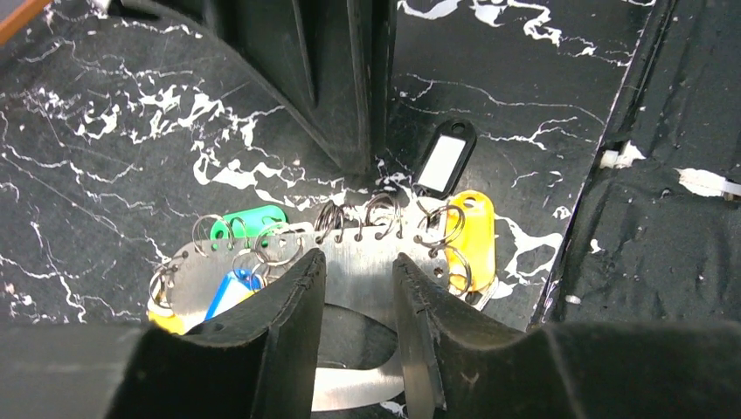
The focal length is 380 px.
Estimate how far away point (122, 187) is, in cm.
25.8
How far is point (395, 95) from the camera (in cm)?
21.8
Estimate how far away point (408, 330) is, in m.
0.10
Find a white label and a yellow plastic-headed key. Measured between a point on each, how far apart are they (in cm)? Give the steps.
White label: pixel (448, 147), depth: about 19.5 cm
Yellow plastic-headed key: pixel (472, 242), depth: about 17.3 cm
Offset across the image: about 4.7 cm
Depth offset = 19.5 - 17.3 = 2.2 cm
Total distance = sqrt(offset across the image^2 + depth offset^2) = sqrt(4.7^2 + 2.2^2) = 5.2 cm
